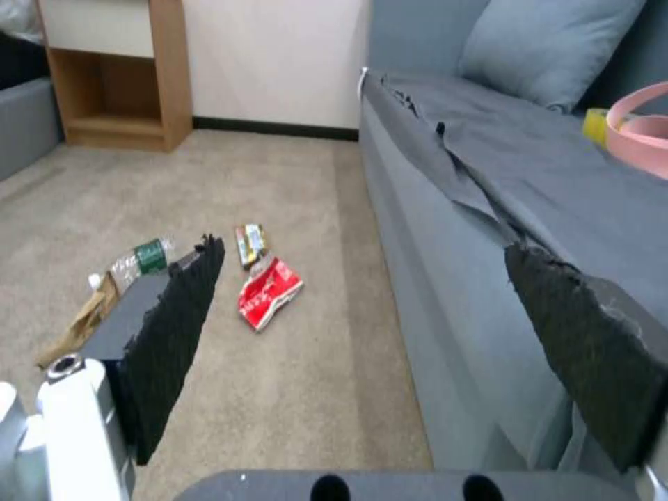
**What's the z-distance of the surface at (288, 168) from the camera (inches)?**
54.1 in

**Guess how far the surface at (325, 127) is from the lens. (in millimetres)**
1710 mm

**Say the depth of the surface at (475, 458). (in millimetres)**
390 mm

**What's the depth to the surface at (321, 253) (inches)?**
36.9 in

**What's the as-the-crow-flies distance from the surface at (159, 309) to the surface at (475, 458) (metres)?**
0.405 m

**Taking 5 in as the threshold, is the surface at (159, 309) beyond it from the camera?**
no

